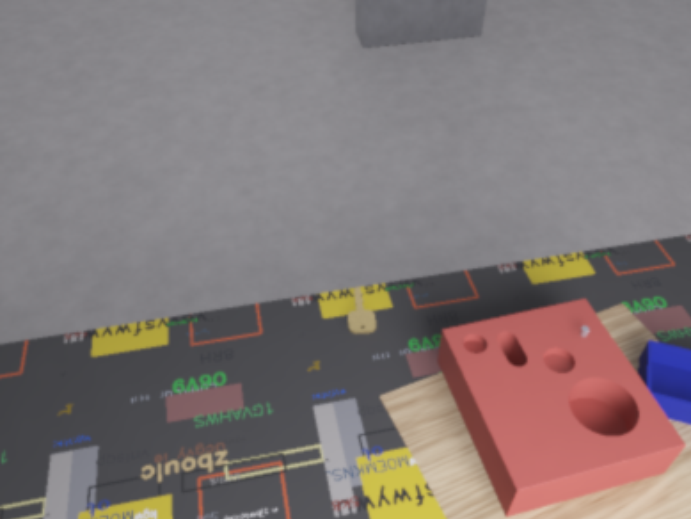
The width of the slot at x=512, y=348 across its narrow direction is 17 millimetres.
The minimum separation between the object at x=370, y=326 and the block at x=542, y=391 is 65 millimetres.
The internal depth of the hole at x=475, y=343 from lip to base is 9 millimetres.
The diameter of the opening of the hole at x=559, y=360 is 25 millimetres.
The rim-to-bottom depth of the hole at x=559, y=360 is 8 millimetres.
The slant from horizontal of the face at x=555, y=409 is 0°.
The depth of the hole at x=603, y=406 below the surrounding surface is 29 millimetres.
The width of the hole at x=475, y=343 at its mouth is 20 millimetres.
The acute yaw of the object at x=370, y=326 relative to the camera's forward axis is 4°.
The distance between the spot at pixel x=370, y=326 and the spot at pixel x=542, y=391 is 169 millimetres.
